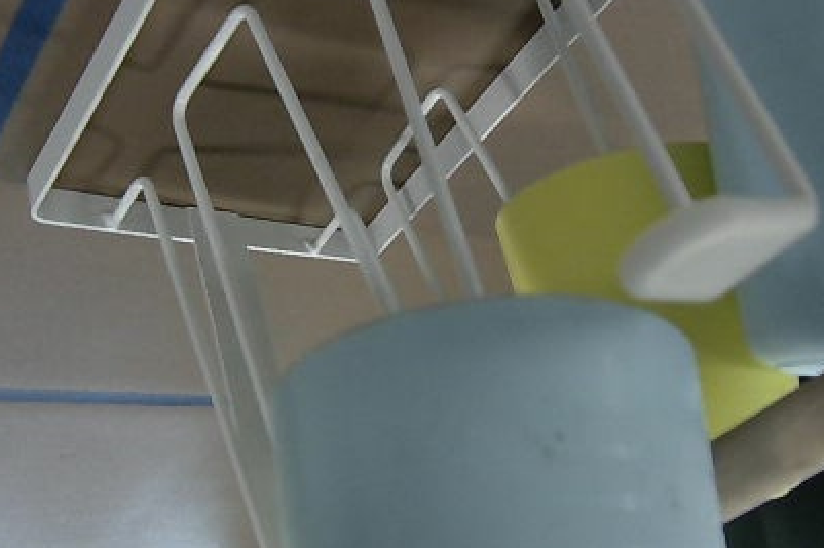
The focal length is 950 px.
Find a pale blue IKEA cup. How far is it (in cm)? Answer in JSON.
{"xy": [508, 546], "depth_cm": 10.0}
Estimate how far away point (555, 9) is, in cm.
30.5
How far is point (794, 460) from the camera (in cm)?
15.9
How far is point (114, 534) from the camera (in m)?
0.562
